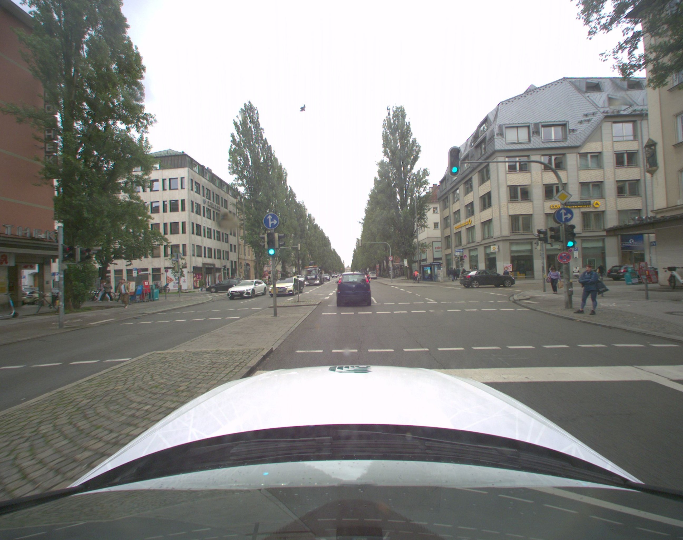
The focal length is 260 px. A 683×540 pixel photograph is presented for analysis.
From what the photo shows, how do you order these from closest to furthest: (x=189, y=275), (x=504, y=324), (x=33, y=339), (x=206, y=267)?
(x=504, y=324), (x=33, y=339), (x=189, y=275), (x=206, y=267)

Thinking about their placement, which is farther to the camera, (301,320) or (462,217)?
(462,217)

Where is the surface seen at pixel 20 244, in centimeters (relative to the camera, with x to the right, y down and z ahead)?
(-1888, -140, 1480)

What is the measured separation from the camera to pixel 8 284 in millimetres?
15438

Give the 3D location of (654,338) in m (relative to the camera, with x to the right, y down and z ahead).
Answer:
(6.70, 1.51, 5.55)

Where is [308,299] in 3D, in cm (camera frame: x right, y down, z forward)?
(-243, 195, 1638)

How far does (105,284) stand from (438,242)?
5348 cm

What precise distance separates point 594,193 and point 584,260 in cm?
781

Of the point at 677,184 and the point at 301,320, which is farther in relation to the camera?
the point at 677,184

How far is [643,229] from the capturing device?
13806mm

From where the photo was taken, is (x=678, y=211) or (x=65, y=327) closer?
(x=65, y=327)

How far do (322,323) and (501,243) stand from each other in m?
28.7

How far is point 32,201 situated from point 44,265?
164 inches

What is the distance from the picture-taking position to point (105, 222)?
14.9 m

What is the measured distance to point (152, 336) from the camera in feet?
23.8

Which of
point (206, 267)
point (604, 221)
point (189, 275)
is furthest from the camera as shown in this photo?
point (206, 267)

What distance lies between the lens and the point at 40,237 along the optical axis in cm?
1577

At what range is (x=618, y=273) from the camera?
2474 cm

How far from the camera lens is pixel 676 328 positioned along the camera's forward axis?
6.16m

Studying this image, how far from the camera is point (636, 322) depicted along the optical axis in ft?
22.9

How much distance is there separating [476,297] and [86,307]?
22703mm

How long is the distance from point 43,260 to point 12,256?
7.90 ft

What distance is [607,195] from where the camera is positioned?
28789 millimetres
